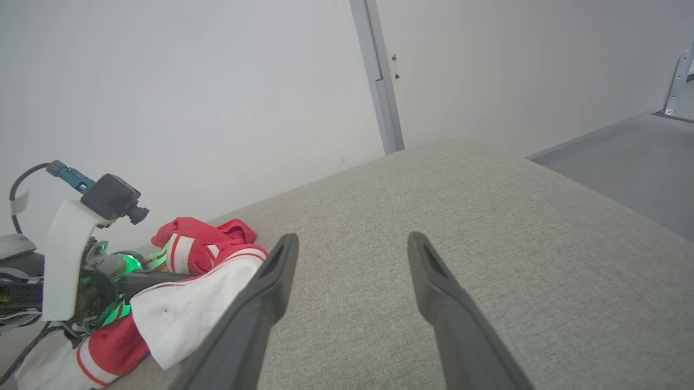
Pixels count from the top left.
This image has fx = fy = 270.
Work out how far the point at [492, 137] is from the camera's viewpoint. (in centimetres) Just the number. 75.0
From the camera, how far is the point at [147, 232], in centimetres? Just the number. 56.7
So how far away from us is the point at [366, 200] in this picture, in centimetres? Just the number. 34.2
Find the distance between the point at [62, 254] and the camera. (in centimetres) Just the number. 18.9
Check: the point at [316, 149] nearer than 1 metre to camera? Yes
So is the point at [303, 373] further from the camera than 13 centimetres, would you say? Yes
